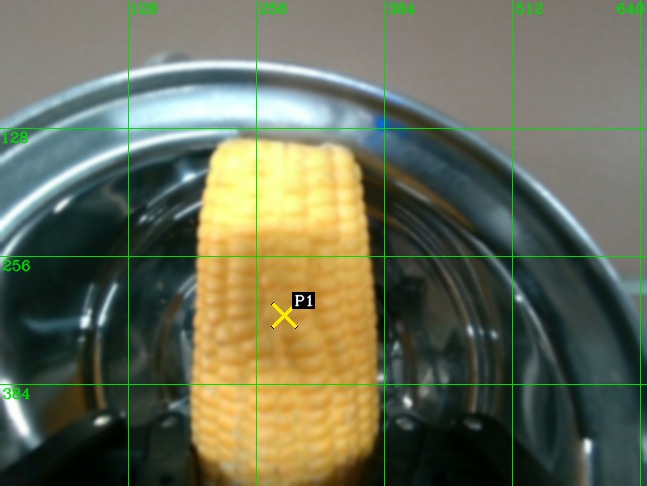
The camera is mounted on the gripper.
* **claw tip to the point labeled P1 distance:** 3 inches
